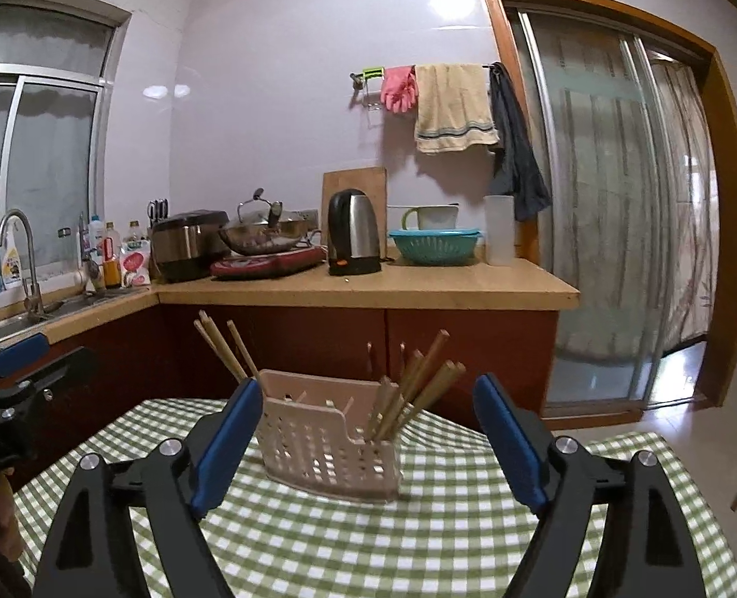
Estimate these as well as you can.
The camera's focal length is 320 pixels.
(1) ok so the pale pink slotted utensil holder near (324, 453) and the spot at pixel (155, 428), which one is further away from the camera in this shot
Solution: the spot at pixel (155, 428)
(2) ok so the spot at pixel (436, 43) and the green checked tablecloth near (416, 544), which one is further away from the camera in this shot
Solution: the spot at pixel (436, 43)
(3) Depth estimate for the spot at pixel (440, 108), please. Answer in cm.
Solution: 95.9 cm
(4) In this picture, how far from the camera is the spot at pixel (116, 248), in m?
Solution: 0.980 m
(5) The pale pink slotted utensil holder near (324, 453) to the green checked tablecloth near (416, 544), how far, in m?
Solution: 0.150 m
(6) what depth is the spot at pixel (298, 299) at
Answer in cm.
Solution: 70.1 cm
